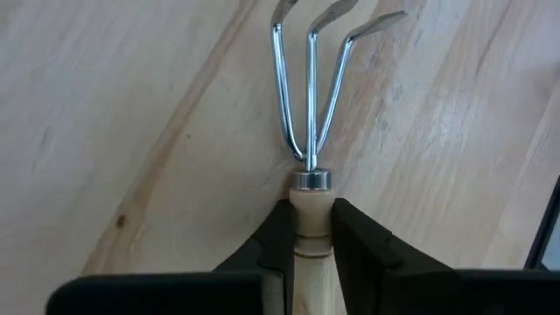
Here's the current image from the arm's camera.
[request] Depth estimate for point (454, 240), please. (Unit: cm)
[reply] 13.1 cm
[request] Is point (417, 133) at less than 5 cm from the camera? Write 1 for yes and 0 for no.
[reply] 0
[request] Give the pixel coordinates of a rake.
[reply] (311, 104)
